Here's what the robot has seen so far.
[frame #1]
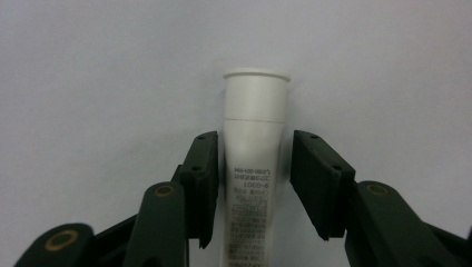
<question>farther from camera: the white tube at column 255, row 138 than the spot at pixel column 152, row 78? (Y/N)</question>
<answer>N</answer>
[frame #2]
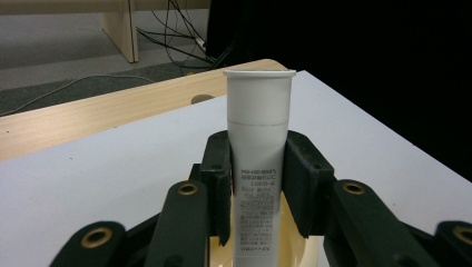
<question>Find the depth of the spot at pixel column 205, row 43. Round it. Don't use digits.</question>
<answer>one hundred seventy-three centimetres</answer>
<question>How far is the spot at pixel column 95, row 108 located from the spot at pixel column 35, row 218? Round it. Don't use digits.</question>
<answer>eighteen centimetres</answer>
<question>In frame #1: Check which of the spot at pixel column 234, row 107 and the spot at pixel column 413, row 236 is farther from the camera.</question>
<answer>the spot at pixel column 234, row 107</answer>
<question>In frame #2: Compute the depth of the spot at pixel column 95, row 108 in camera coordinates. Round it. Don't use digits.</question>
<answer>thirty-five centimetres</answer>
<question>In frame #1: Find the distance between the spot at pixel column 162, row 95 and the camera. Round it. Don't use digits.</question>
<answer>eleven centimetres</answer>
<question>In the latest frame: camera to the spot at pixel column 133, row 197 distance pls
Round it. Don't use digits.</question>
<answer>twenty-four centimetres</answer>
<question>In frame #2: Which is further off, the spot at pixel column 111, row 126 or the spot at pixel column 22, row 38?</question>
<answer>the spot at pixel column 22, row 38</answer>
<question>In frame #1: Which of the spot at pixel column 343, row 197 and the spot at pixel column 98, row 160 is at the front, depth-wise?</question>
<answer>the spot at pixel column 343, row 197</answer>
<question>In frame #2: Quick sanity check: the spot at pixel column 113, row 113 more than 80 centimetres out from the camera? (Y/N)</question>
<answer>N</answer>
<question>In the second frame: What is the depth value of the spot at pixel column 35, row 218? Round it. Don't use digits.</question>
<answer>twenty-one centimetres</answer>
